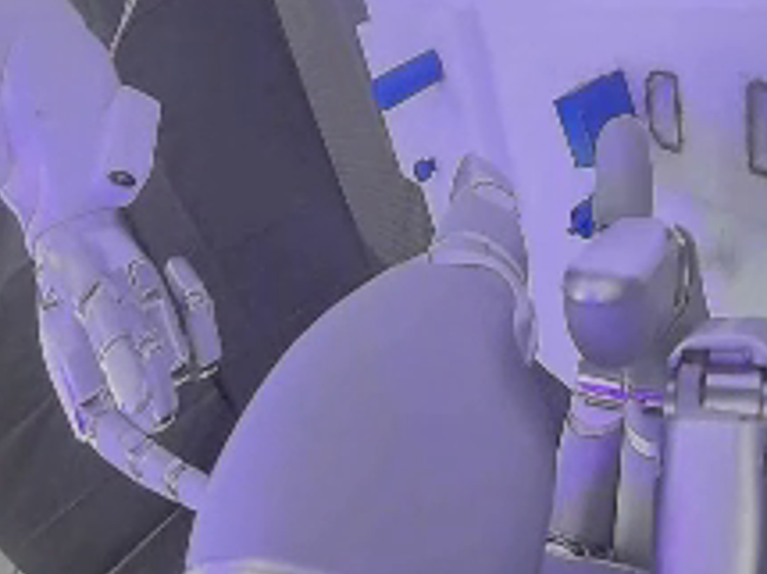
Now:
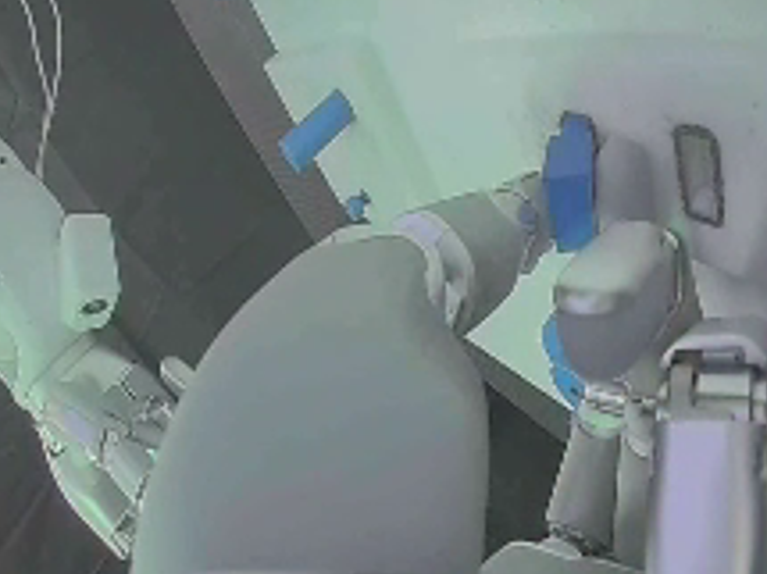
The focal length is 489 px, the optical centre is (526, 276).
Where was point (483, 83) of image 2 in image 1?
[577, 49]
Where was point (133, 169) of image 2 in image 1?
[188, 121]
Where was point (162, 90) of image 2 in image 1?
[229, 55]
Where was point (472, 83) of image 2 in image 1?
[567, 49]
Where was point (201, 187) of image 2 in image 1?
[250, 157]
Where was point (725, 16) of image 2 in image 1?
out of view
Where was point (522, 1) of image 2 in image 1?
out of view
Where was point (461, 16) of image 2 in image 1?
out of view
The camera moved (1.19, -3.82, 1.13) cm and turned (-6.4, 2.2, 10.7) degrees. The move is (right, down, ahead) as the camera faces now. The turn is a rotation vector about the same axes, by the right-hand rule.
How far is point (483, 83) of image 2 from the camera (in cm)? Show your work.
In image 1: (577, 49)
Lens distortion: too large to triangulate
Estimated depth ≈ 15.4 cm
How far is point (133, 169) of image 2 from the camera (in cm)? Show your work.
In image 1: (188, 121)
Lens distortion: too large to triangulate
Estimated depth ≈ 75.0 cm
